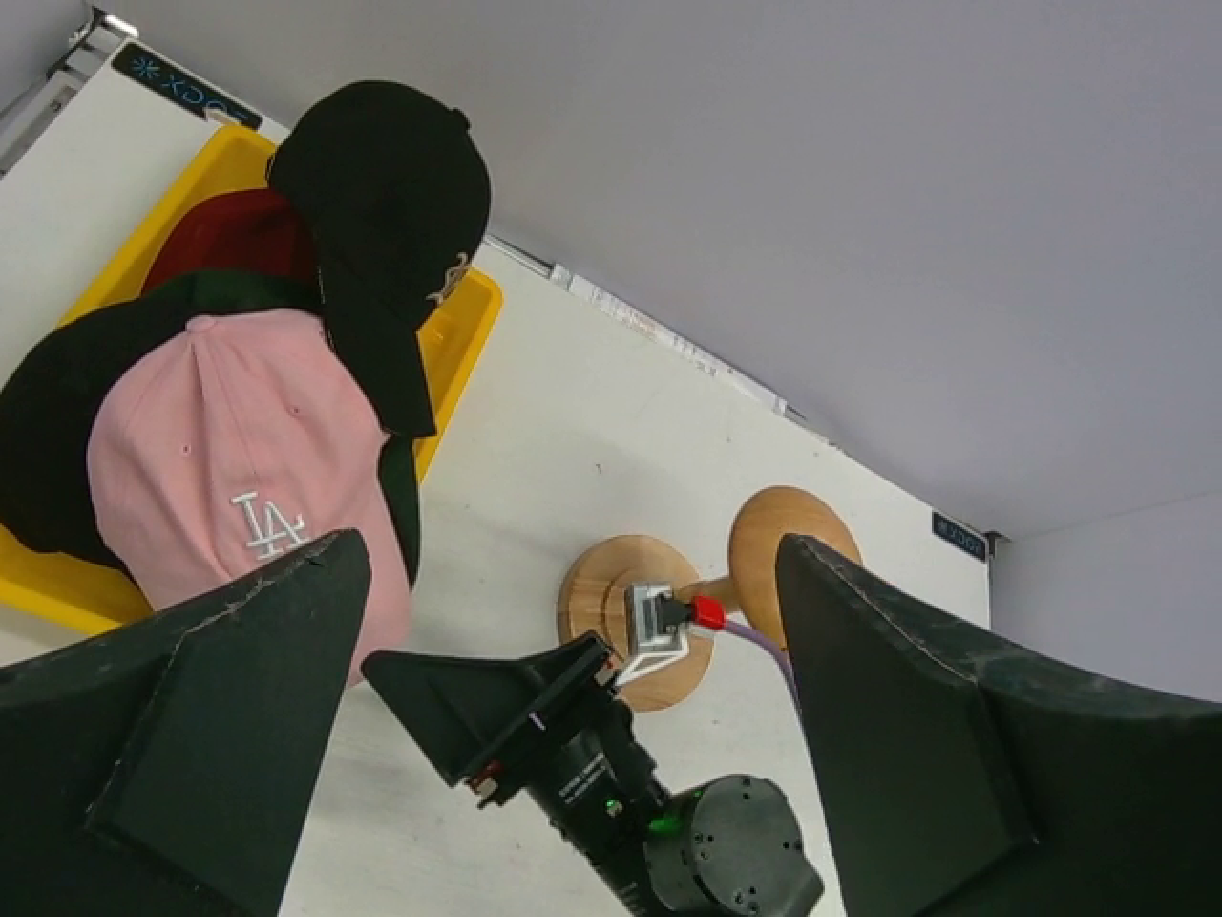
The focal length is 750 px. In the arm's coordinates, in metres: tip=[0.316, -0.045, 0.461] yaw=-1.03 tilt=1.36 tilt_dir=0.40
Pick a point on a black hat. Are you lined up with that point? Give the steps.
Black hat: pixel (384, 170)
Spot straight below the gripper: (227, 728)
Gap right in the picture ≈ -0.001 m
Gap up in the picture ≈ 0.310 m
Picture right, in the arm's axes = (cos(yaw), sin(yaw)) = (cos(-1.03), sin(-1.03)) = (0.515, -0.857)
Picture up, in the arm's axes = (-sin(yaw), cos(yaw)) = (0.857, 0.515)
Move = gap right × picture right + gap up × picture up = -0.001 × (0.515, -0.857) + 0.310 × (0.857, 0.515) = (0.265, 0.161) m
Target = tip + move = (0.316, -0.045) + (0.265, 0.161) = (0.581, 0.116) m
Distance to move = √(0.265² + 0.161²) = 0.310 m
Lined up (within 0.02 m)? 0.310 ≥ 0.02, so no
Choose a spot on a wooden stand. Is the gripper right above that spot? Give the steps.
Wooden stand: pixel (778, 511)
Spot straight below the gripper: (227, 728)
Gap right in the picture ≈ 0.281 m
Gap up in the picture ≈ 0.136 m
Picture right, in the arm's axes = (cos(yaw), sin(yaw)) = (cos(-1.03), sin(-1.03)) = (0.515, -0.857)
Picture up, in the arm's axes = (-sin(yaw), cos(yaw)) = (0.857, 0.515)
Move = gap right × picture right + gap up × picture up = 0.281 × (0.515, -0.857) + 0.136 × (0.857, 0.515) = (0.261, -0.171) m
Target = tip + move = (0.316, -0.045) + (0.261, -0.171) = (0.577, -0.216) m
Distance to move = √(0.261² + (-0.171)²) = 0.312 m
Lined up (within 0.02 m)? 0.312 ≥ 0.02, so no
